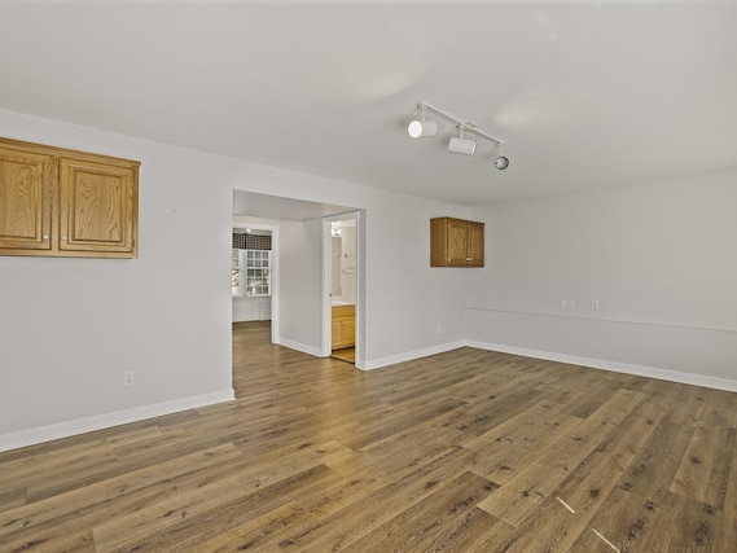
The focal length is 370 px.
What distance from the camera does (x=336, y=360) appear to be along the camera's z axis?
5.61 metres

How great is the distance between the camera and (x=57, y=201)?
2.79m

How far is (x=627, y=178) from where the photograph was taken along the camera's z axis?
470cm

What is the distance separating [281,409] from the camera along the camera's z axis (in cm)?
362

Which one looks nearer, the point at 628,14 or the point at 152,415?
the point at 628,14

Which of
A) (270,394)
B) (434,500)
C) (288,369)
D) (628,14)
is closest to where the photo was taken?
(628,14)

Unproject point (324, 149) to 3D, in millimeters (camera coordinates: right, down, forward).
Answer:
(-425, -1214, 3562)

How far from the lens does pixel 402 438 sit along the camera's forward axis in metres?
3.04

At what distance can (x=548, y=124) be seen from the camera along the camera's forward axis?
118 inches

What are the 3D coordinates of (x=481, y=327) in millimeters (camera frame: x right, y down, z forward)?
(1982, 892, 6616)

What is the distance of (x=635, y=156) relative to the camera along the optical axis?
12.5 feet

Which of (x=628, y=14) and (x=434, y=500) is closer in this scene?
(x=628, y=14)

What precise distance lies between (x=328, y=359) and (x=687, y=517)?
431 cm

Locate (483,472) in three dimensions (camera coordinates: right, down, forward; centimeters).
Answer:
(78, 133, 254)

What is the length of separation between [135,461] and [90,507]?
50 cm

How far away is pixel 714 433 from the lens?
3191 millimetres

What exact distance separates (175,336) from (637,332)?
220 inches

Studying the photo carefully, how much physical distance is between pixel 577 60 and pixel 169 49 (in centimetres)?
222

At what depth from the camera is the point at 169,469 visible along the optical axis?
2.52m

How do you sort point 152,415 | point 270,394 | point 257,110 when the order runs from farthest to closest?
point 270,394
point 152,415
point 257,110

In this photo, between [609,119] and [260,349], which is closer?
[609,119]

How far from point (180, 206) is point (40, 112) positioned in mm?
1160

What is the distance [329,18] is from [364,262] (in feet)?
11.7
